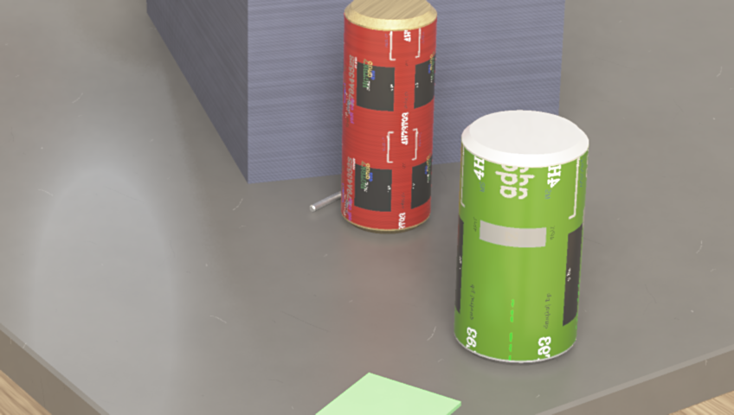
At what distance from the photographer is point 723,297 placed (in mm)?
1392

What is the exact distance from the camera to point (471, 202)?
1.29 m

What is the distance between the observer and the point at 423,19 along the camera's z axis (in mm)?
1407

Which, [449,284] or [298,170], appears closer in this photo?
[449,284]

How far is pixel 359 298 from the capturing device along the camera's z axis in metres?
1.38

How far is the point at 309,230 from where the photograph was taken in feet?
4.79

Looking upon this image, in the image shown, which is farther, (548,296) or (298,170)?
(298,170)

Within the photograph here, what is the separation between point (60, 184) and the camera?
151.0 cm

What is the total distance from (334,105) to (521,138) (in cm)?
25.0

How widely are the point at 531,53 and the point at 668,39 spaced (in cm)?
24.2

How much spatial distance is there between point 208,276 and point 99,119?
234 millimetres

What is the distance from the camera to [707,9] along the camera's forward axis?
1.80 metres

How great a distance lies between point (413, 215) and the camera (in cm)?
145.3

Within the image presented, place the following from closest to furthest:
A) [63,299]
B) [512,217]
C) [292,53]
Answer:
[512,217] → [63,299] → [292,53]

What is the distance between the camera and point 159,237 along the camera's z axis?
1447 mm

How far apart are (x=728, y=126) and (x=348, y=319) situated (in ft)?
1.21

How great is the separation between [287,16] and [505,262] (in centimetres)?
26.5

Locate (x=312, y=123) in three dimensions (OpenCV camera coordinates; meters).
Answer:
(-0.033, -0.051, 1.512)

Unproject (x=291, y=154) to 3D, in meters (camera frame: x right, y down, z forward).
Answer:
(-0.046, -0.032, 1.517)

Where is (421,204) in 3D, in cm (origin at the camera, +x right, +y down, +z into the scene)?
(3.2, -0.2, 145.5)

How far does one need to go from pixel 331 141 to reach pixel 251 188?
5.7 centimetres

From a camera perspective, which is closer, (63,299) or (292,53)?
(63,299)

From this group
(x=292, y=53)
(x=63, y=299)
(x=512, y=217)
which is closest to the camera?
(x=512, y=217)
